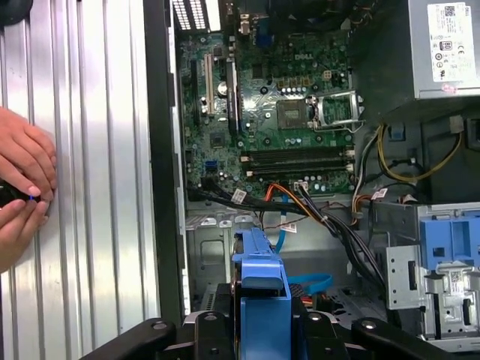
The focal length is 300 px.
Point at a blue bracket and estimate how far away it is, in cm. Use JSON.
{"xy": [448, 240], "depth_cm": 27.7}
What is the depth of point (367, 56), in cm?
38.8
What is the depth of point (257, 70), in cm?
43.5
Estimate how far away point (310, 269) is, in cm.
45.0
